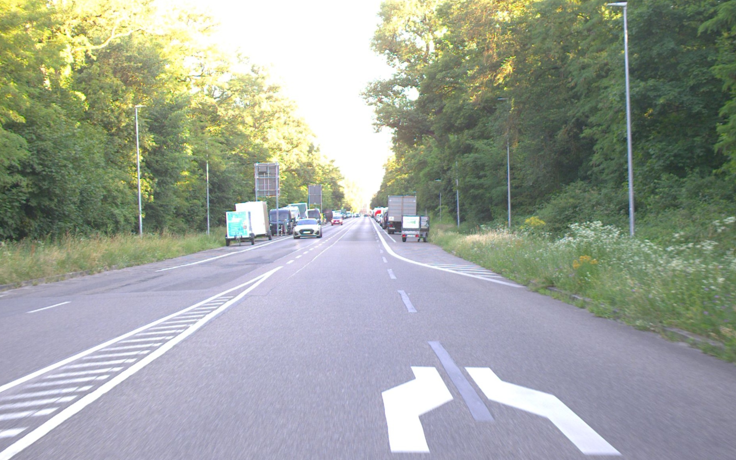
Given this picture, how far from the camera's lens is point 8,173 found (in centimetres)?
5097

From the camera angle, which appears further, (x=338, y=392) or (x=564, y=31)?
(x=564, y=31)

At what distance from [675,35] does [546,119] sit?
85.2ft

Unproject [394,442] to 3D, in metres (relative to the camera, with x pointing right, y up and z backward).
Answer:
(0.19, -1.48, -9.63)

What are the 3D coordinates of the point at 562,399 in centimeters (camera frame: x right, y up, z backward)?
(172, -149, -1211)

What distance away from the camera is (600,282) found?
2522cm

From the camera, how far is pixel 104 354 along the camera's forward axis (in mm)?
16023

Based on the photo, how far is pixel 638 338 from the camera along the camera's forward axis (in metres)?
18.6

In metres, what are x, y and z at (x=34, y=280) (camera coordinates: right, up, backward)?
(-8.98, -1.34, -36.91)

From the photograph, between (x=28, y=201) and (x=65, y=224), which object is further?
(x=65, y=224)

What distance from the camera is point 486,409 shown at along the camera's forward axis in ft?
37.5

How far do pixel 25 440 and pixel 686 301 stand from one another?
1213 cm

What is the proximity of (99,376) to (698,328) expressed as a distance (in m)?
7.98

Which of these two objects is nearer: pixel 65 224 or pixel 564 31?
pixel 65 224

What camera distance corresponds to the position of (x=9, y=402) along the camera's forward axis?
38.7 ft

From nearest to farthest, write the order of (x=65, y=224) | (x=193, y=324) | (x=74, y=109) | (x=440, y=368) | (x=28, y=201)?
1. (x=440, y=368)
2. (x=193, y=324)
3. (x=28, y=201)
4. (x=65, y=224)
5. (x=74, y=109)

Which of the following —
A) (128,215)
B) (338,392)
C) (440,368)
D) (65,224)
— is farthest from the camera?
(128,215)

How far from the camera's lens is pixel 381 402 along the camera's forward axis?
38.3 feet

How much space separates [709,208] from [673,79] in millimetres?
11573

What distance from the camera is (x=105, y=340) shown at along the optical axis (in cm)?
1838

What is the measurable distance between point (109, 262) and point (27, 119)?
8.70 m

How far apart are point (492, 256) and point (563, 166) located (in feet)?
102

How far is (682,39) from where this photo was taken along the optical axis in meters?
49.9
